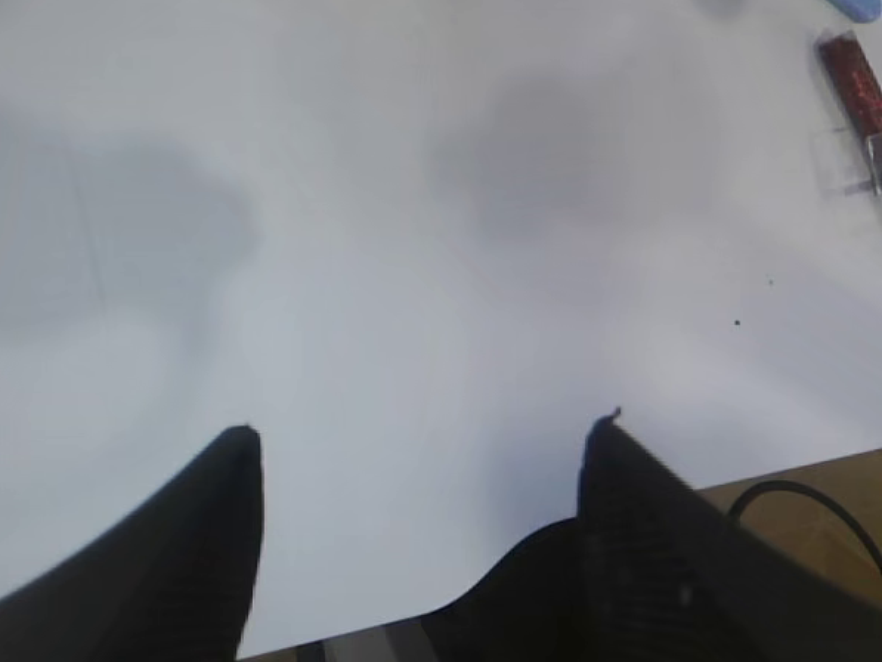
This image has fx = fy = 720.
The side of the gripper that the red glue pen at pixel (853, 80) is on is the right.
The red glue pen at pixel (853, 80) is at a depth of 0.319 metres.
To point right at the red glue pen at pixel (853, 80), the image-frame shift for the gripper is up.
